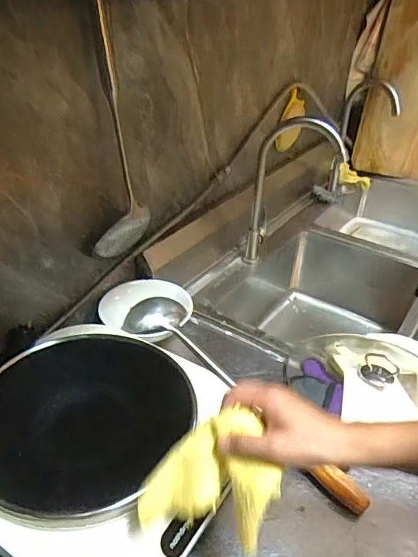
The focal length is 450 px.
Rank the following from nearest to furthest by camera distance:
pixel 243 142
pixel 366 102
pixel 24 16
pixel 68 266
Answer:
1. pixel 24 16
2. pixel 68 266
3. pixel 243 142
4. pixel 366 102

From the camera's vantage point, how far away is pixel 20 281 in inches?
23.67

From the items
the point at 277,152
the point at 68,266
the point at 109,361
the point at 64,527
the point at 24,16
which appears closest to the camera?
the point at 64,527

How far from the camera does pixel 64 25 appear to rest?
1.771ft

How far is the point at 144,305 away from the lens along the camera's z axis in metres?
0.708

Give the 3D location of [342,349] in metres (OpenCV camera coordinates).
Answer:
(0.222, 0.120, 0.753)

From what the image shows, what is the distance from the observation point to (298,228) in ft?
3.697

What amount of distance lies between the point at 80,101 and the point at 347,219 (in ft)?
3.322

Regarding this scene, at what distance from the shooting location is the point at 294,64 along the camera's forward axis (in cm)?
117.9

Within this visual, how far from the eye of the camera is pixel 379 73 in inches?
50.12

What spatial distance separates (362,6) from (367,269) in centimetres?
61.9

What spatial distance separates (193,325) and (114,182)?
0.850 feet

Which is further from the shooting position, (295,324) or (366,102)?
(366,102)

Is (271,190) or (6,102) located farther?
(271,190)

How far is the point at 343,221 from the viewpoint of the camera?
1423 millimetres

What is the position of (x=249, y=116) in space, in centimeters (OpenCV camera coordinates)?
(7.8, -31.2, 93.4)

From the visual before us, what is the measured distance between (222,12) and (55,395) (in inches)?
25.26

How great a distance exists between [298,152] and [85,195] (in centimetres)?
70.6

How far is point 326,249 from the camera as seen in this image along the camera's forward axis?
1.073 meters

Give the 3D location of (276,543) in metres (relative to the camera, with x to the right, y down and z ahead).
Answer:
(0.075, 0.289, 0.461)

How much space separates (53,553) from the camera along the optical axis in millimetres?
393

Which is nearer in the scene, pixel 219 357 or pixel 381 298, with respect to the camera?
pixel 219 357

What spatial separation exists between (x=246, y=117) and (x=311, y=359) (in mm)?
497
